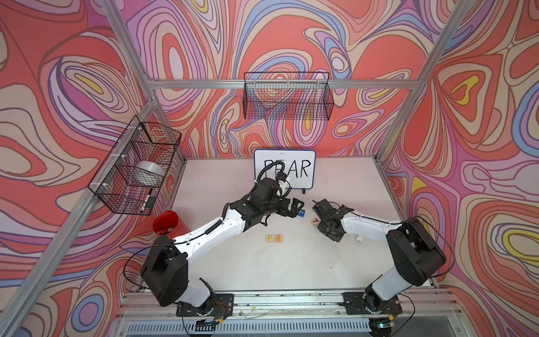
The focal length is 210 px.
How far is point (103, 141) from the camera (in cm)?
68.3
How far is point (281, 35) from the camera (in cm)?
80.0
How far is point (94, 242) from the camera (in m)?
0.649
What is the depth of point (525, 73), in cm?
53.7
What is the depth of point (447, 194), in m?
0.776
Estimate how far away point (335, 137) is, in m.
1.165
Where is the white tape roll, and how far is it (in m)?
(146, 172), 0.706 m
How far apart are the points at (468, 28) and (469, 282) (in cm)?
86.5
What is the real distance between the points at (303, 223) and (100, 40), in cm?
101.4
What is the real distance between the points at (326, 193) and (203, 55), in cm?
84.6
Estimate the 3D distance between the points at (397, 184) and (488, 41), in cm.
64.6
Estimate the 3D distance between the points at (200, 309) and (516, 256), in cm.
91.1
